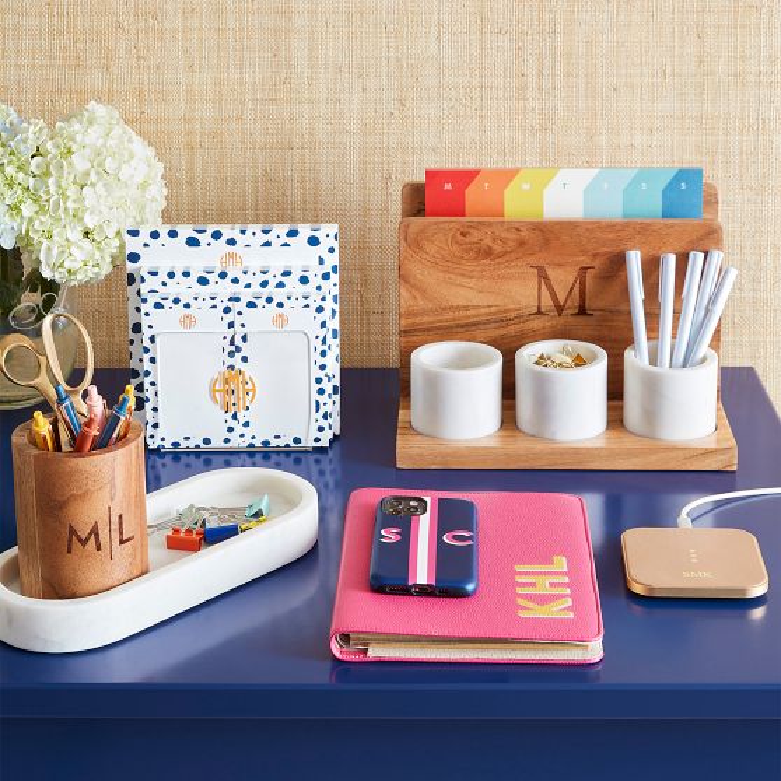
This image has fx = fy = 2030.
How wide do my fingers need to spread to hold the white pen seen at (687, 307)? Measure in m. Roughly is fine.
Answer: 0.01 metres
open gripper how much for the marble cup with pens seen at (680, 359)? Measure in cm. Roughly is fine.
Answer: It's about 8 centimetres across.
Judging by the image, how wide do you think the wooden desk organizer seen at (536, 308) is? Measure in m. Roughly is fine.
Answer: About 0.32 metres, judging by the image.
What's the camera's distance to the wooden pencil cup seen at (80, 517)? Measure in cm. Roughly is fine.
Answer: Somewhere near 148 centimetres.
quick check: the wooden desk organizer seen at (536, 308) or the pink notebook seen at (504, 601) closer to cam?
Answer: The pink notebook, I think.
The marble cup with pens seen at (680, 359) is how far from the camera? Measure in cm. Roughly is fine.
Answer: Maybe 177 centimetres.
